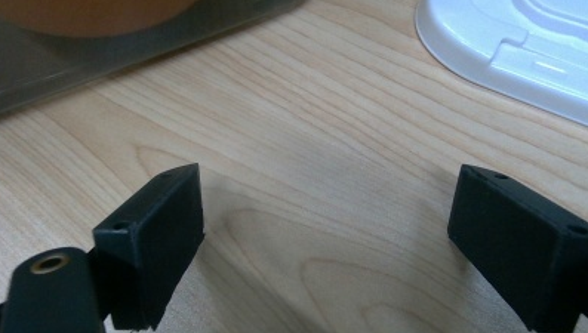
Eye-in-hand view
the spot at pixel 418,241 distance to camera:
100 millimeters
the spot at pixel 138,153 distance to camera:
121 millimeters
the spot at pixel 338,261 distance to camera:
98 millimeters
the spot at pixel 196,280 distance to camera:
97 millimeters
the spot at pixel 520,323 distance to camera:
88 millimeters
